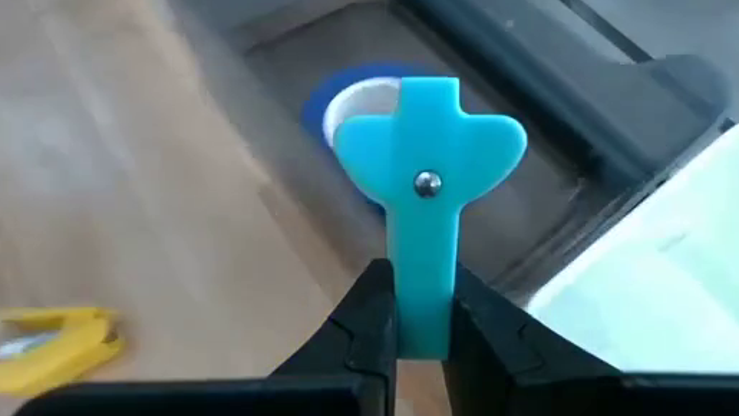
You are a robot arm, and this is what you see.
### What's farther from the viewpoint: pixel [234, 20] or the light-blue staple remover at [424, 175]?
pixel [234, 20]

### Which one is more in the foreground, pixel [314, 215] or pixel [174, 346]?
pixel [174, 346]

### Is pixel [316, 73] less than 0.1 metres away from where the picture was taken?
no

### depth from camera for pixel [302, 169]
I need it in m.
0.219 metres

